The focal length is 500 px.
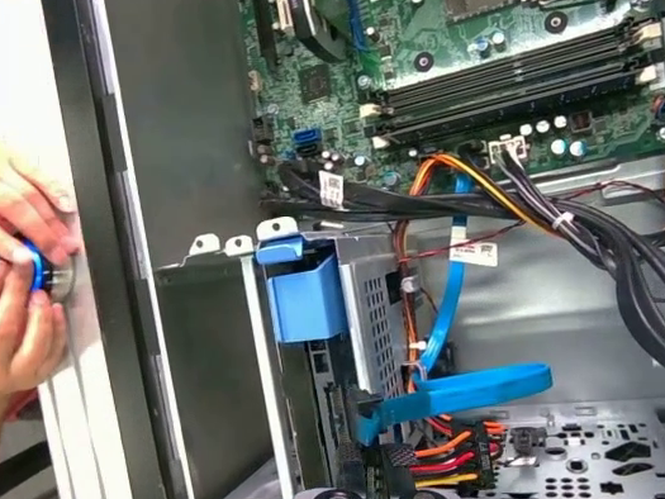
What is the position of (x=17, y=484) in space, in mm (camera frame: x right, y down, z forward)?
(-486, 362, 757)

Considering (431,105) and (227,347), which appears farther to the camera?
(431,105)

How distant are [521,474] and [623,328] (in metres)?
0.110

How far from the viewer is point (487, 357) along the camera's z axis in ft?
1.045

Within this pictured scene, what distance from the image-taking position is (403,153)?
0.314m

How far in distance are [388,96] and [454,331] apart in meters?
0.154

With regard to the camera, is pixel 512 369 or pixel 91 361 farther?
pixel 91 361

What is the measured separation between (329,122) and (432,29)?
8.3 centimetres

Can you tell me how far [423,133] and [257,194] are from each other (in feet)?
0.377

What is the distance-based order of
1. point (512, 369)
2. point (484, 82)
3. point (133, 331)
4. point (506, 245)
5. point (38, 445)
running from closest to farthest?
point (512, 369), point (133, 331), point (484, 82), point (506, 245), point (38, 445)

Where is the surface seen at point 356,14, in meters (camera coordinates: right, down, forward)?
(0.015, -0.145, 0.316)

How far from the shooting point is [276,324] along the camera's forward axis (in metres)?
0.192

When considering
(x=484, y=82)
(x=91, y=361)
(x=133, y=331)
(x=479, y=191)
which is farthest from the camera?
(x=91, y=361)

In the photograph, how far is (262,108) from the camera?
35.0 centimetres

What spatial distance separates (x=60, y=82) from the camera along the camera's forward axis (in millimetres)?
208

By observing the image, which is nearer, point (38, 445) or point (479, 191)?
point (479, 191)

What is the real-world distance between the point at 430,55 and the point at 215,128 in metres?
0.135

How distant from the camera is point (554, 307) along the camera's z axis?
0.303m

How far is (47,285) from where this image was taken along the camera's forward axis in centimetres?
42.8

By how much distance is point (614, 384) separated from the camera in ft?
0.954

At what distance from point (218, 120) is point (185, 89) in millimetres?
35

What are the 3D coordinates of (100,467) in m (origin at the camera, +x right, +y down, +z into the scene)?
(-0.213, 0.201, 0.453)

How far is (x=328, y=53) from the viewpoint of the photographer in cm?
28.6
